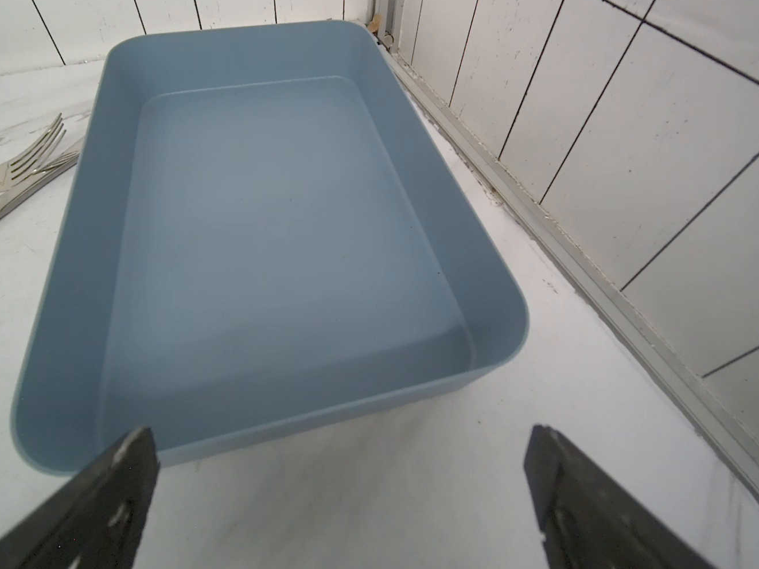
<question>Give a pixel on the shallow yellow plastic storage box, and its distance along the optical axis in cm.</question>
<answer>I don't see the shallow yellow plastic storage box anywhere in the frame.</answer>
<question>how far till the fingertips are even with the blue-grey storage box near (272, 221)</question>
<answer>14.3 cm</answer>
